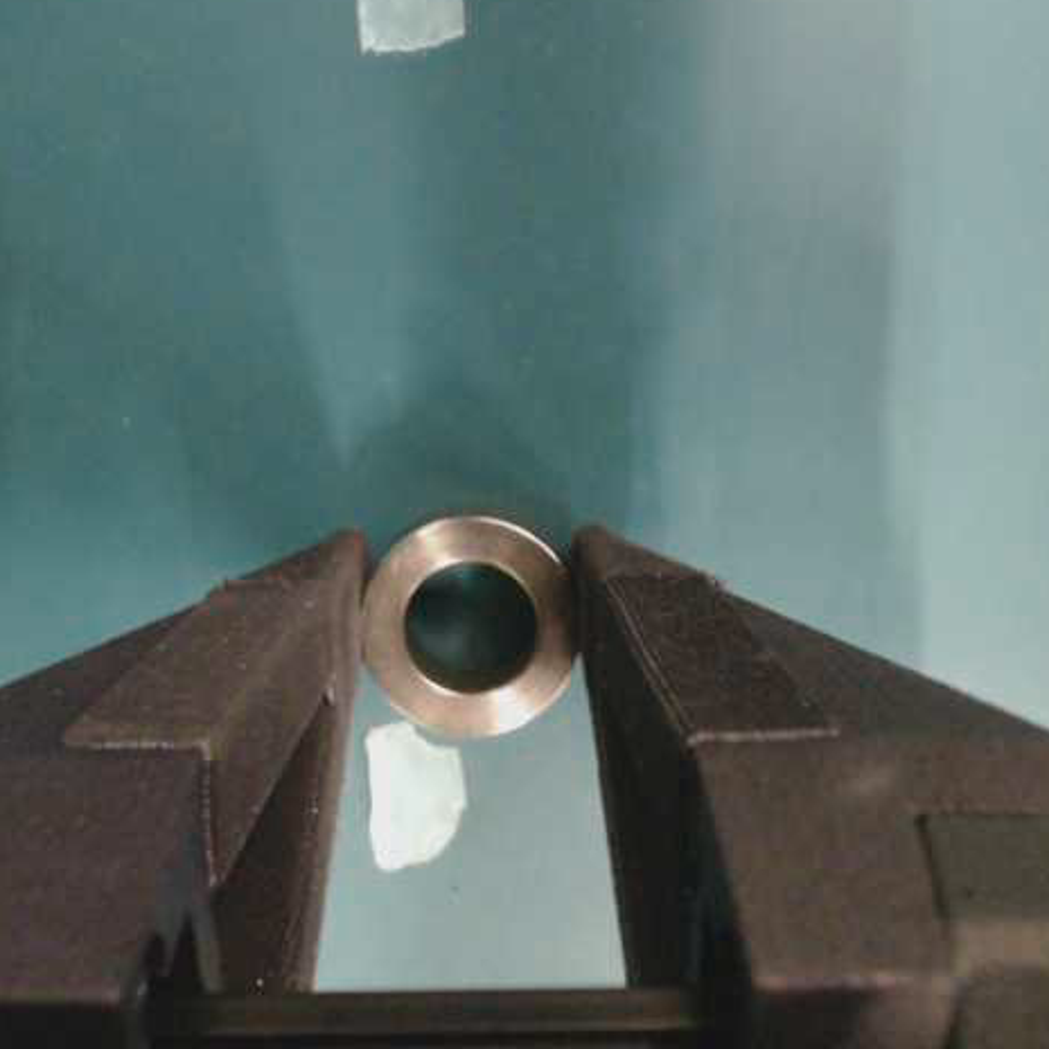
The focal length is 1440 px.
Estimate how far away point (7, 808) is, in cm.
7.2
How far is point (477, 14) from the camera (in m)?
0.142
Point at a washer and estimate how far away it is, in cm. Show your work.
Location: (470, 626)
Edge pixels: (469, 517), (469, 736)
Size in the image = 736 − 517 = 219 px
Actual size ≈ 2.3 cm
Depth = focal length × actual size / size in the image = 1440 × 2.3 / 219 = 15.1 cm
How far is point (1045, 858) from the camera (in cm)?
6.8
